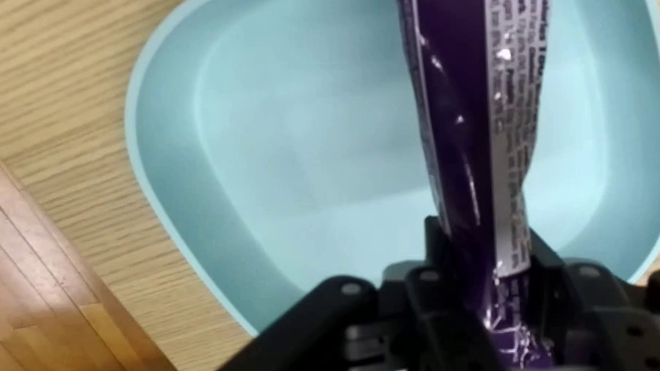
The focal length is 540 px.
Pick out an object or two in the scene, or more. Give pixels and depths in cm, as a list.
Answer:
- table (35, 45): 20.6 cm
- white label (512, 118): 11.9 cm
- blue tray (299, 118): 21.1 cm

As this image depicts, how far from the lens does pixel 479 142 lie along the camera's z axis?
4.73 inches

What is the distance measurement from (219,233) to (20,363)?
4.891ft

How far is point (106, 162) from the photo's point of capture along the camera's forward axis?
22.9 centimetres

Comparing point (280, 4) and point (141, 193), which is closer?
point (280, 4)

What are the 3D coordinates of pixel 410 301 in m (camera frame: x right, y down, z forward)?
(0.018, 0.026, 0.118)

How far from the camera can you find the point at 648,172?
0.665 ft

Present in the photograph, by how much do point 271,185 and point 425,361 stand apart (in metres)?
0.135

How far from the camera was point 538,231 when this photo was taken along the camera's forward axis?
22.6 centimetres

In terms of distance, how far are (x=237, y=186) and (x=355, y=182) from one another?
49mm

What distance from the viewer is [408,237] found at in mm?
233

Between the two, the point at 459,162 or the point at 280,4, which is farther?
the point at 280,4

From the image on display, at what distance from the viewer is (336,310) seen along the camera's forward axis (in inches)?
4.46

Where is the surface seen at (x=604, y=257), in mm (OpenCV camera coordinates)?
(117, 31, 219)

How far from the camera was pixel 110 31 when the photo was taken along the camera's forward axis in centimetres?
20.2

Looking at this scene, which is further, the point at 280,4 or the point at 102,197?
the point at 102,197

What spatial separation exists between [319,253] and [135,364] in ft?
4.436

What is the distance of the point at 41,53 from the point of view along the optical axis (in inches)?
8.16
